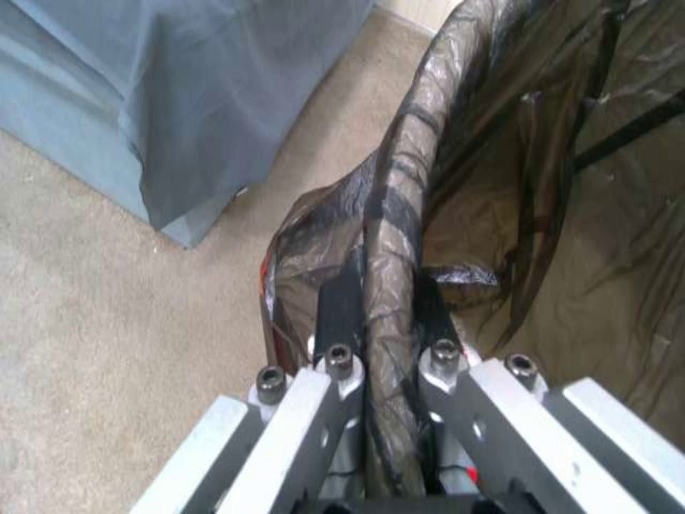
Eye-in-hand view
**Question:** What's the distance to the point at (24, 358) from the camera position? Round it.
**Answer:** 40 cm.

**Question:** What's the distance to the point at (183, 117) from the camera position? Round it.
**Answer:** 29 cm.

**Question:** What's the distance to the point at (143, 474) from the camera position? Round it.
**Answer:** 37 cm.

**Question:** What's the distance to the point at (124, 285) from the camera position? Round it.
**Answer:** 46 cm.

**Question:** What's the distance to the point at (90, 299) from the camera position? Round it.
**Answer:** 45 cm.

**Question:** What's the distance to the point at (81, 371) from the camera position? Round it.
**Answer:** 40 cm.

**Question:** depth from camera for the point at (237, 125)
Round it.
**Answer:** 36 cm.

**Question:** Give the 3D distance separating the point at (143, 474) and the point at (24, 358). Round it.
**Answer:** 18 cm.

